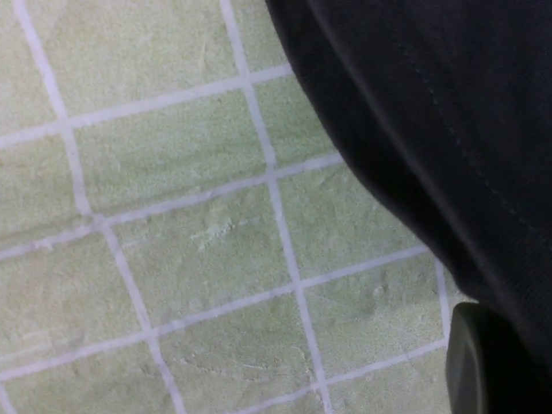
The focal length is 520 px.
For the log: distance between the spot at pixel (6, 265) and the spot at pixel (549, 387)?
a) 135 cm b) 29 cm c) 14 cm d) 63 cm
c
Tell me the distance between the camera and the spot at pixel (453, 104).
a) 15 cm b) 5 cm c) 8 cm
a
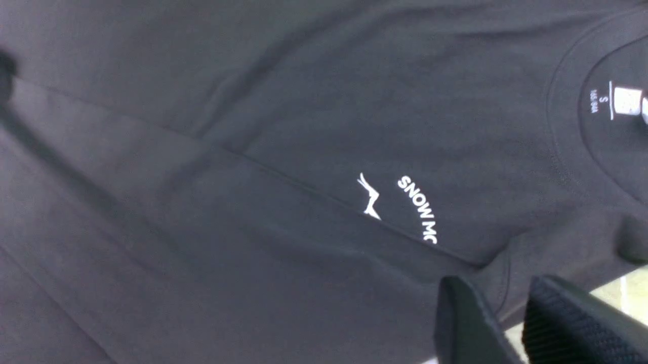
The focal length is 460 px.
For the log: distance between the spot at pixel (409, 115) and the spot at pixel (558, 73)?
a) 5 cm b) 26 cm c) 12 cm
c
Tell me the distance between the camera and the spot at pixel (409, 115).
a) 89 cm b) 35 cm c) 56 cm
b
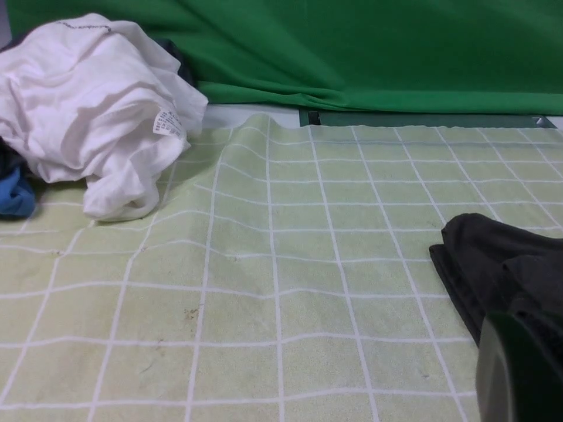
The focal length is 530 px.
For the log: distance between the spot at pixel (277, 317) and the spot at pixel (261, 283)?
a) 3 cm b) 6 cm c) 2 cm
a
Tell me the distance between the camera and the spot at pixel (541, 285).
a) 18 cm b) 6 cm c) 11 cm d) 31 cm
d
